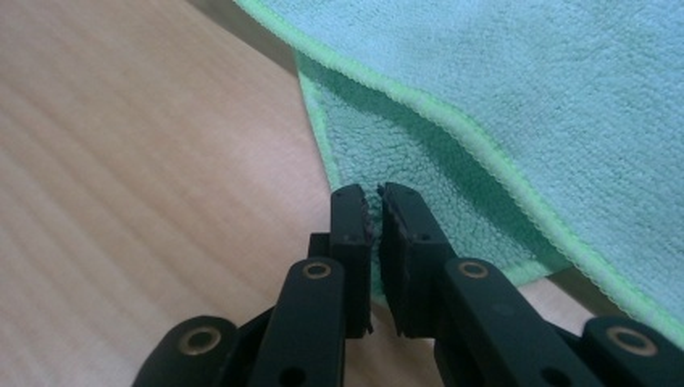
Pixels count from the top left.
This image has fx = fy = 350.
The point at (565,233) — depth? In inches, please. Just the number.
3.4
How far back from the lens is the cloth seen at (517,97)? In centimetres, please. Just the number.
10.1
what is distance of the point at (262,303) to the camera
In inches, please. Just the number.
4.3
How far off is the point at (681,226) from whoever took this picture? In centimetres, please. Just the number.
8.1
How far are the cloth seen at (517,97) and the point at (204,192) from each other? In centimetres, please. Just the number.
10.7
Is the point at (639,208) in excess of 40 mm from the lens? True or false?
true
